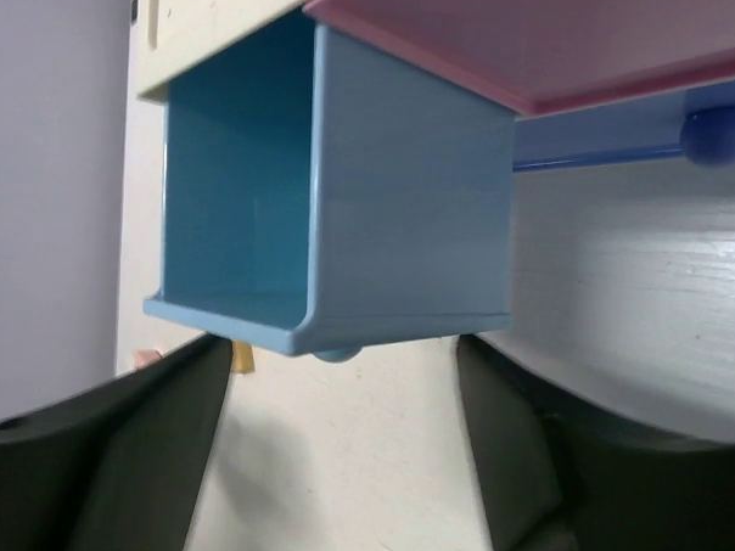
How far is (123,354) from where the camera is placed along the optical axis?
66.5 centimetres

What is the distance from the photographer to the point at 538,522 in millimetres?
82

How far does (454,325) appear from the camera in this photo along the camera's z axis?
11.6 cm

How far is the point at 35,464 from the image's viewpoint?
0.195ft

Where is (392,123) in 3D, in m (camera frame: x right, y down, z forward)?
(0.005, -0.031, 0.097)

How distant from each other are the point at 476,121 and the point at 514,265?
12.1 cm

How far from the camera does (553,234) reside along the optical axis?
0.211 m

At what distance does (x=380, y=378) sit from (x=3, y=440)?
237 millimetres

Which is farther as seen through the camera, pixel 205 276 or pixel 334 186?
pixel 205 276

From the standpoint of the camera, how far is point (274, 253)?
0.519 feet

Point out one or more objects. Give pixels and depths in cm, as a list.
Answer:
- round knob (717, 135): 12.9 cm

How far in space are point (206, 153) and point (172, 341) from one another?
0.438 meters

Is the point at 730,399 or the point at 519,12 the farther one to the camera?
the point at 730,399

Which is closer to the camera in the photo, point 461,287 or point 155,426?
point 155,426

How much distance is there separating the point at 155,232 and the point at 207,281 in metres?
0.486

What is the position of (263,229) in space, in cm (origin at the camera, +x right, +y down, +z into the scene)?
(-3.4, -1.5, 15.5)

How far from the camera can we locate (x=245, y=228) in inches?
5.94

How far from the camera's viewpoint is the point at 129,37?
27.02 inches
